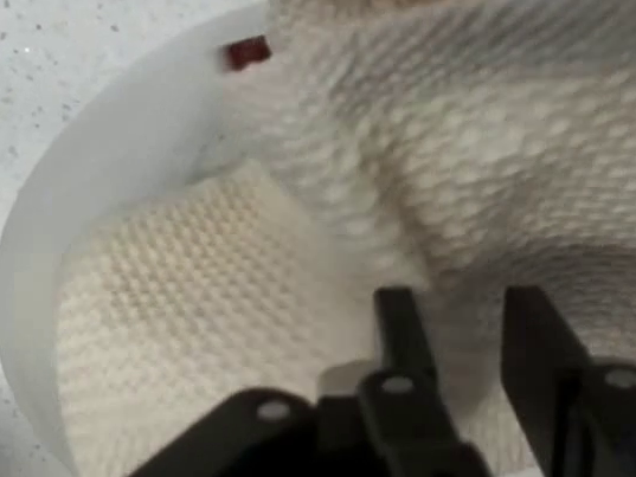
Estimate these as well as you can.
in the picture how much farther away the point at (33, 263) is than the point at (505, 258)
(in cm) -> 5.2
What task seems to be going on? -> The gripper seems to be handling or folding a cloth.
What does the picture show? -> Black gripper fingers are over cream textured fabric lying on a smooth, pale round item on a speckled white surface.
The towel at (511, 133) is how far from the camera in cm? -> 15.9
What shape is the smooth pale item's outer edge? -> Rounded, like a circle
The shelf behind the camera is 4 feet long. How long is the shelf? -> The shelf is 4 feet long.
